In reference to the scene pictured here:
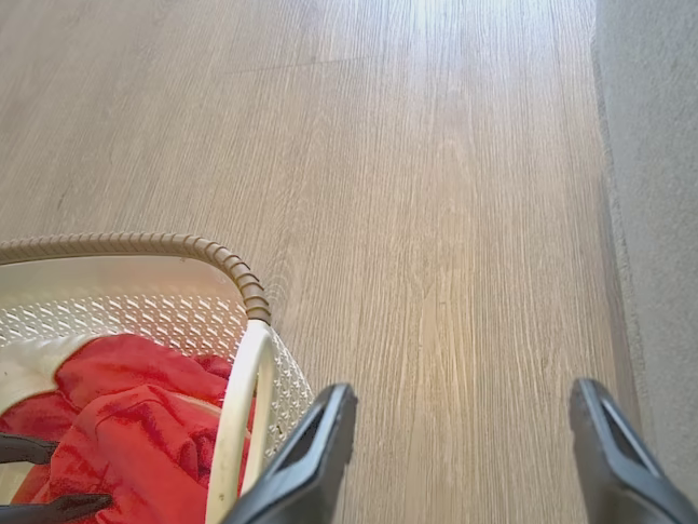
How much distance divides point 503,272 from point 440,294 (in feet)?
0.173

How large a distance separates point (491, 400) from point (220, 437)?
0.197 metres

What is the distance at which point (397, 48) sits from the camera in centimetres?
59.6

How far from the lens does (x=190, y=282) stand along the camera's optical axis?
319mm

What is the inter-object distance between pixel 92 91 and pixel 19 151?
105 millimetres

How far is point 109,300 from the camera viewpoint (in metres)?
0.348

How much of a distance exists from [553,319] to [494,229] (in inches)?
3.81

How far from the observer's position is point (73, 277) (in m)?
0.338

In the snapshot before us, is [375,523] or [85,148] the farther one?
[85,148]

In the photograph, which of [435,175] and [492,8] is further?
[492,8]

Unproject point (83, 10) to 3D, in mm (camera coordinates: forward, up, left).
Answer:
(817, 334, 347)

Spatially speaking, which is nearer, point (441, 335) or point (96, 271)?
point (96, 271)

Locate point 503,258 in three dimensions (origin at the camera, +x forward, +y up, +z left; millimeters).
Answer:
(420, 3, -124)

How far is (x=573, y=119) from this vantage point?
0.475 meters

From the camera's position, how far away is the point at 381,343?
41.3cm

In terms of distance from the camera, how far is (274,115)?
59.2cm

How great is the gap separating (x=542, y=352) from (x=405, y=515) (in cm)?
14.7

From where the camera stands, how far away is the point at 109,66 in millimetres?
725

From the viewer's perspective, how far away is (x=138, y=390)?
0.340 m

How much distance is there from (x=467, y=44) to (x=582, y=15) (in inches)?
4.89

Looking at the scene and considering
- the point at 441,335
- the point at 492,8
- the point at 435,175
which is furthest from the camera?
the point at 492,8

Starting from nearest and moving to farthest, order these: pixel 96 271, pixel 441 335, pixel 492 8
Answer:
pixel 96 271 < pixel 441 335 < pixel 492 8

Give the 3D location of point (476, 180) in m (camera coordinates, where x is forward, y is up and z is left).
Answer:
(0.470, 0.072, -0.113)
